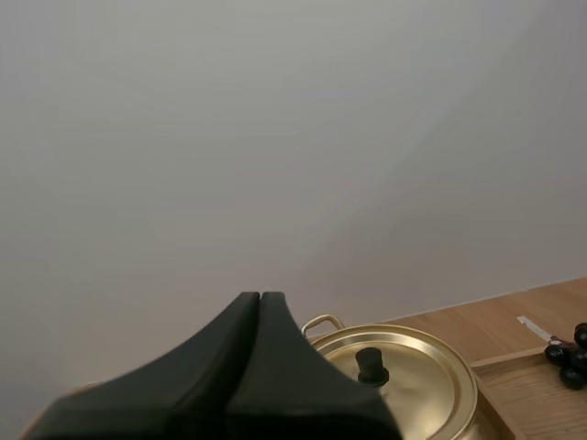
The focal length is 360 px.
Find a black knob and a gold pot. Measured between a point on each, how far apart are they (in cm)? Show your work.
Black knob: at (373, 375), depth ≈ 30.6 cm
Gold pot: at (428, 393), depth ≈ 29.2 cm
Gap across the image ≈ 4.4 cm
Depth gap = 30.6 − 29.2 = 1.4 cm
Straight-line distance = √(gap across the image² + depth gap²) = √(4.4² + 1.4²) = 4.6 cm
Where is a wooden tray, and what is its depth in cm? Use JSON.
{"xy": [525, 390], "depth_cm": 35.3}
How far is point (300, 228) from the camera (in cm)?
48.5
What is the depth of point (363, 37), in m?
0.427
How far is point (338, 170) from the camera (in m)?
0.469
